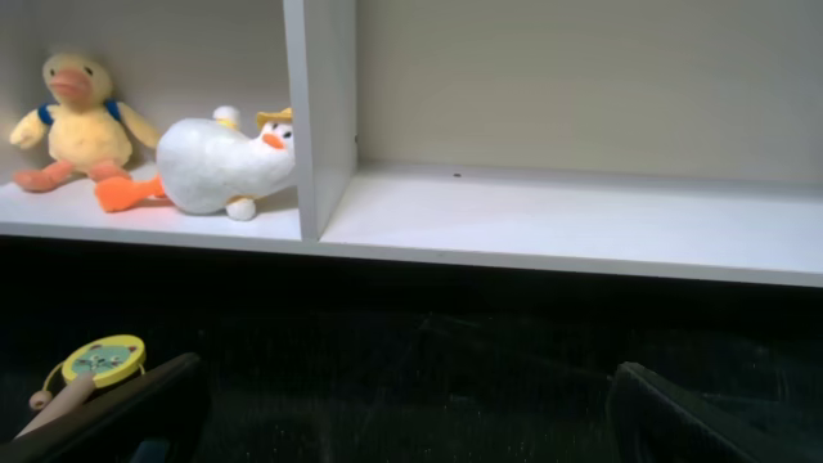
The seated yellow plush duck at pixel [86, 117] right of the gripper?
No.
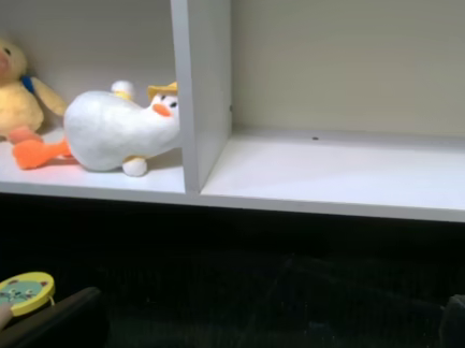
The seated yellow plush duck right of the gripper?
No.
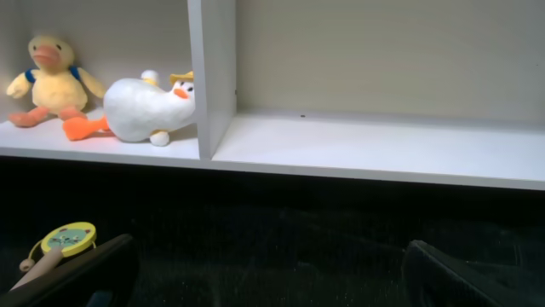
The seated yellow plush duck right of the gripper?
No.
